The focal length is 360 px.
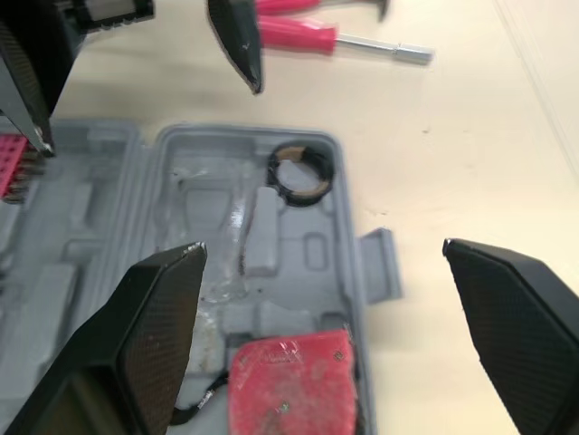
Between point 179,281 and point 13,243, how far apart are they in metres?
0.17

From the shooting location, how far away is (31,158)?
0.21m

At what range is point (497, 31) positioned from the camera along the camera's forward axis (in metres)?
0.34

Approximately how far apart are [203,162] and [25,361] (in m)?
0.14

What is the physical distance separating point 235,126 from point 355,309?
136mm

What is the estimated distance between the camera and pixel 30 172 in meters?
0.21

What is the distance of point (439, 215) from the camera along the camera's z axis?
0.764 feet

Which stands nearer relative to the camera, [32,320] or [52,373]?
[52,373]

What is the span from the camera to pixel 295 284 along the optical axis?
0.20 metres

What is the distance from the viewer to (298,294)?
194 millimetres

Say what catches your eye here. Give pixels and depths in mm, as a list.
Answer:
- tape roll (301,171): 228 mm

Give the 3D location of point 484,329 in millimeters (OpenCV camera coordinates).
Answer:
(44, 26, 81)

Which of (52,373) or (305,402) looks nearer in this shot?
(52,373)

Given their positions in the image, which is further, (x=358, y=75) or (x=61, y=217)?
(x=358, y=75)

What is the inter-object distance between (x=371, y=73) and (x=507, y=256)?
0.821 feet

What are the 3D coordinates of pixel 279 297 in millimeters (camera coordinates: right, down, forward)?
(-7, 44, 192)

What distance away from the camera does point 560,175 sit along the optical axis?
263mm

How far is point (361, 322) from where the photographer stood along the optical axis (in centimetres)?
18.3
